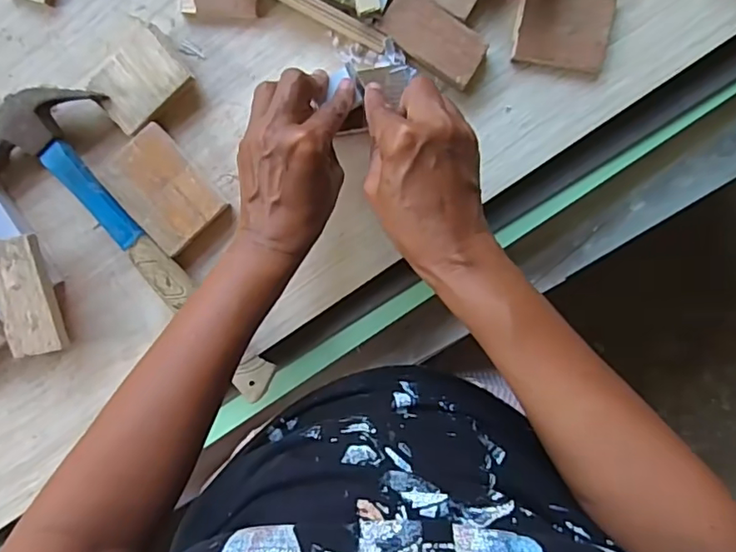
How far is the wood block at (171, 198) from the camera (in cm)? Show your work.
Edges: (124, 145), (201, 233)
Physical span ≈ 9.0 cm
Span in the image = √((201 - 124)² + (233 - 145)²) = 117 px
Focal length ≈ 560 px
Depth = focal length × physical span / span in the image = 560 × 9.0 / 117 = 43.1 cm
